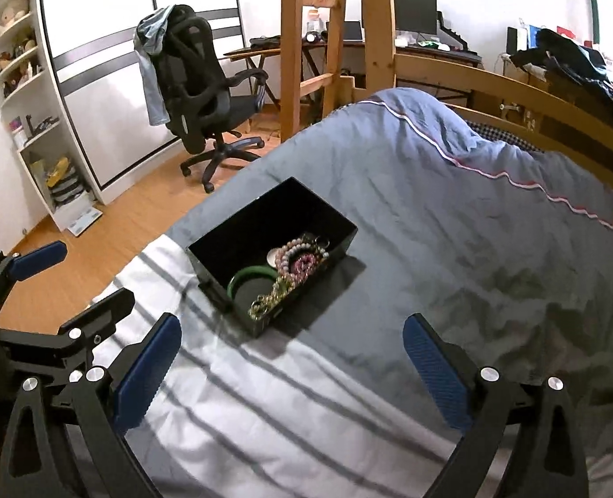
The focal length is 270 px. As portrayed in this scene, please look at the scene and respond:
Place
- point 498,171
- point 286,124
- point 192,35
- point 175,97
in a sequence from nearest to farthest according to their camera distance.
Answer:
1. point 498,171
2. point 286,124
3. point 192,35
4. point 175,97

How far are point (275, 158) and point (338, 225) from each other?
0.630 feet

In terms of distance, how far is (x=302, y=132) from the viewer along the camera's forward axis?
500 mm

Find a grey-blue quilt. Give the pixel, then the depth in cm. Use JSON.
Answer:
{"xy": [449, 204], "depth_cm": 41.3}

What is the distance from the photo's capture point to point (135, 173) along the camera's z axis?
170.0 centimetres

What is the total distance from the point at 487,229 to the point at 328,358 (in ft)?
1.04

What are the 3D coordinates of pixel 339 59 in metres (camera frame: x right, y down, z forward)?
(0.117, -0.622, 0.744)

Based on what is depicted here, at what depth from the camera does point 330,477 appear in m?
0.18

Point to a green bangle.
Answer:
[245,278]

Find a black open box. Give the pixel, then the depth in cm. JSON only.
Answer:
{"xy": [249, 226], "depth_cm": 36.0}

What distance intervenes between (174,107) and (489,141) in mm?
1391

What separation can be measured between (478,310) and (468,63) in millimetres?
1506

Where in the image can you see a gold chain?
[269,299]

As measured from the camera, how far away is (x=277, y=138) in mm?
1953

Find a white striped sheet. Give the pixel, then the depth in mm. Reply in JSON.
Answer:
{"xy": [285, 421], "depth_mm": 223}

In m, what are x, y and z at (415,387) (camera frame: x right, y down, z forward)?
(0.114, 0.144, 0.243)

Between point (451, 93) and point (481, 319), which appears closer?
point (481, 319)

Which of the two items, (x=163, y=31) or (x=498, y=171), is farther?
(x=163, y=31)

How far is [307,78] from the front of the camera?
5.489 feet

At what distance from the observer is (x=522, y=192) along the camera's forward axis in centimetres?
40.8

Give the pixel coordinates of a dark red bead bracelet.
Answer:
[306, 262]

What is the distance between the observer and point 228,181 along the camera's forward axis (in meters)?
0.44

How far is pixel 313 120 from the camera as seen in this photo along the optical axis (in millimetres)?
2118
